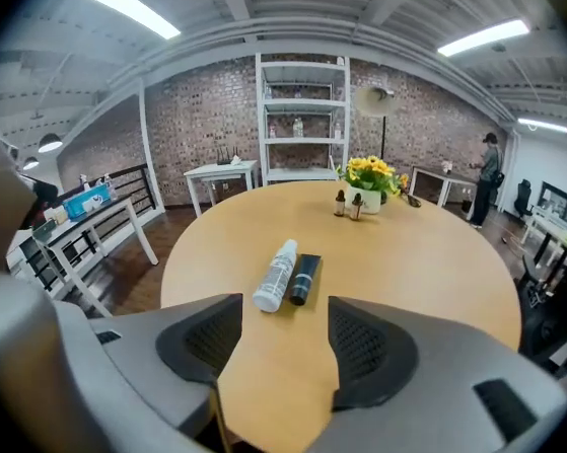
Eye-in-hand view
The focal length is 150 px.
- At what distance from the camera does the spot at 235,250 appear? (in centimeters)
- Somewhere near 33.8 centimeters.
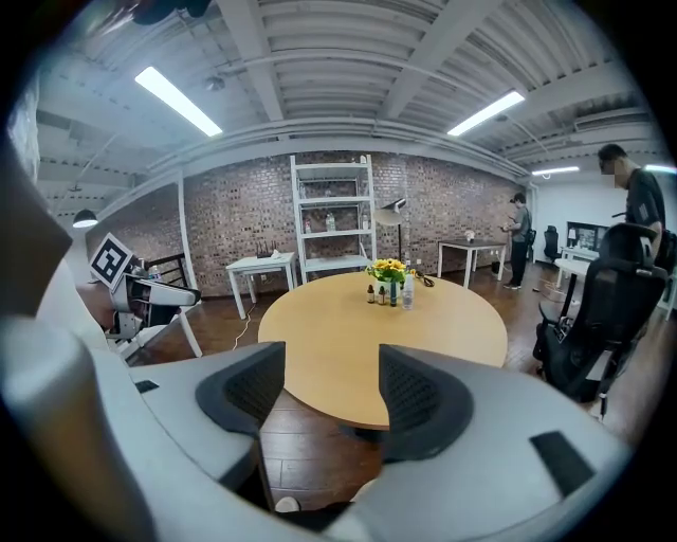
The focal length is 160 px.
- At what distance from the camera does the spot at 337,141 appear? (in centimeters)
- Somewhere near 228.4 centimeters.
